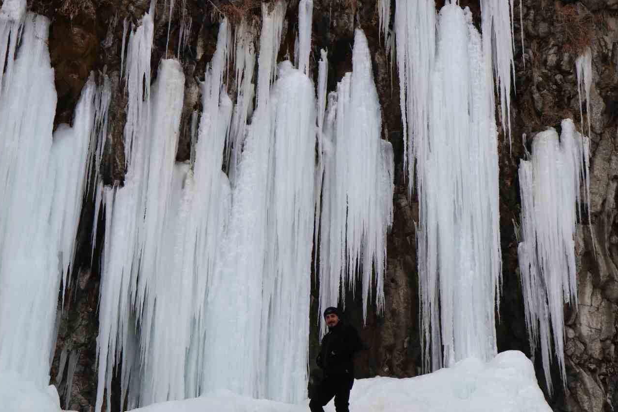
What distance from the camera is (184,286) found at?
31.5ft

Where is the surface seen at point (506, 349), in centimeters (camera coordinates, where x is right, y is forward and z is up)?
(338, 1176, -247)

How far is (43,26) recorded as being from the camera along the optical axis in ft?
31.0

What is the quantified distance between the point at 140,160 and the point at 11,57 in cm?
219

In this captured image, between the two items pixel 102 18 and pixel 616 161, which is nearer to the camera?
pixel 102 18

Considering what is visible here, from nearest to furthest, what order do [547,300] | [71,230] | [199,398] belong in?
[199,398]
[71,230]
[547,300]

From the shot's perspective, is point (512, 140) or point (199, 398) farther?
point (512, 140)

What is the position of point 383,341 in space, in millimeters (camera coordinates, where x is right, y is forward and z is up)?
(1286, 11778, -2334)

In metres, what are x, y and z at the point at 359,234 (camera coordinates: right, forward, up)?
(0.77, 10.51, -0.44)

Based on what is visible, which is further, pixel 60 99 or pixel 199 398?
pixel 60 99

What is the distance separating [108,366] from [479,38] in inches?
304

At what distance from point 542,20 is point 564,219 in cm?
345

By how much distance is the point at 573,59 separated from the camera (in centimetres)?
1180

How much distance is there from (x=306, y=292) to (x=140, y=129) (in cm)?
346

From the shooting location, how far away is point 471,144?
35.0 feet

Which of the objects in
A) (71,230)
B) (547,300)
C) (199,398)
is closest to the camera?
(199,398)

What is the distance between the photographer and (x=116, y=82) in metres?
9.98

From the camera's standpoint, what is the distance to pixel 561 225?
1111 cm

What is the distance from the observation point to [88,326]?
10787mm

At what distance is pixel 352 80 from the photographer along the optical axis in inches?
443

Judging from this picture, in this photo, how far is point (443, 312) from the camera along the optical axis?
10.1 meters

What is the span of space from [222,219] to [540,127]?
5647 mm

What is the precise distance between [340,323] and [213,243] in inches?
170
